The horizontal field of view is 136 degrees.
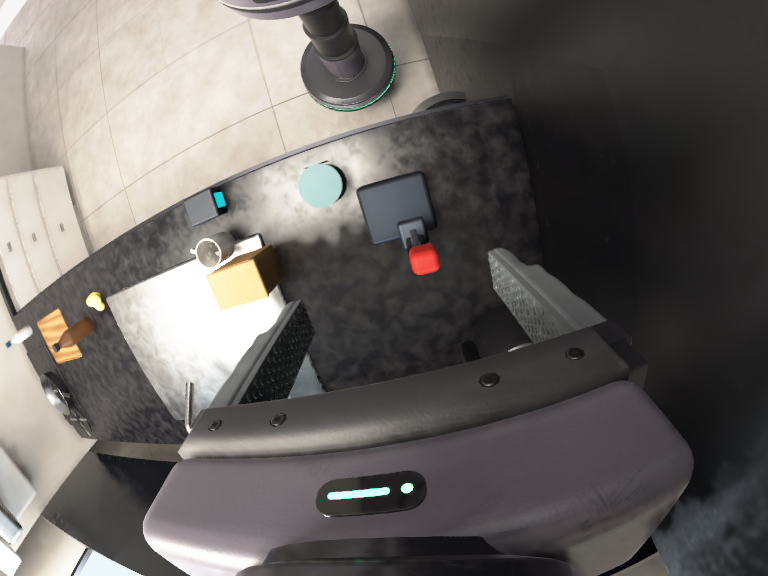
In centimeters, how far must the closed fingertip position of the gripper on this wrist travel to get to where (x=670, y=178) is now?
37.5

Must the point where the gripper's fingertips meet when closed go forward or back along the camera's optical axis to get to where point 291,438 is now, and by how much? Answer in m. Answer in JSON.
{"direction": "back", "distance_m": 0.121}

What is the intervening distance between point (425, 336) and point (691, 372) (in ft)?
2.25

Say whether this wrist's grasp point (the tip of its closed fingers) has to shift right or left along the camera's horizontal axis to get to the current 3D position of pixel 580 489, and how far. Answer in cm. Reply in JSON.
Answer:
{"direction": "right", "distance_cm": 2.1}

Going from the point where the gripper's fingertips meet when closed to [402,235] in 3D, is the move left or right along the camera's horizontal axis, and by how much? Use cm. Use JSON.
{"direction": "right", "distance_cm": 3.2}

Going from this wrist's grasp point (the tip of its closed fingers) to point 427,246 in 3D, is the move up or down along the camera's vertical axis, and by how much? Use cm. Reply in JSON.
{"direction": "up", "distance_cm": 6.2}

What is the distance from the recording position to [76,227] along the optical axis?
1596 millimetres

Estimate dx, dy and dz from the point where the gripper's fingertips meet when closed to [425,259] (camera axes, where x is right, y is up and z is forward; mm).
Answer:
(49, 42, 251)

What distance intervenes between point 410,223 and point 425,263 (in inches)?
10.07

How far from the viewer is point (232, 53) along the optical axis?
4.375ft

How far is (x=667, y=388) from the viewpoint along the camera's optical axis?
340mm

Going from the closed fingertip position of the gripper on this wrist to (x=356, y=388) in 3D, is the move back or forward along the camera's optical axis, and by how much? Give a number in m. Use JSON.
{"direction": "back", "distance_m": 0.109}

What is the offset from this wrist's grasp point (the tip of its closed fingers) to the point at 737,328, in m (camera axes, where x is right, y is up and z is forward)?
(0.376, -0.040, 0.011)

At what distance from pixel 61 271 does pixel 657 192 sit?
282.0 centimetres

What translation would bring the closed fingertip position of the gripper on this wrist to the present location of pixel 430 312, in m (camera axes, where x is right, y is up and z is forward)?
(0.119, -0.063, 0.687)

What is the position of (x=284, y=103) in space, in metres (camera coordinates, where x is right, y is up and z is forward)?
(-0.524, 0.971, 1.456)

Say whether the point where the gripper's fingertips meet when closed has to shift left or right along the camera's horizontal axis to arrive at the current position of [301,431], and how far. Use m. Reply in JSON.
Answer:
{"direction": "left", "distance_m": 0.026}

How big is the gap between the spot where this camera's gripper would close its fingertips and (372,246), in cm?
63.6

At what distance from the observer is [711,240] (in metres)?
0.22

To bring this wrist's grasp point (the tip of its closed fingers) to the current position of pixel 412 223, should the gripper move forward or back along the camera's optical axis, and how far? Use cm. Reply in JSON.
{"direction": "forward", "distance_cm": 48.7}
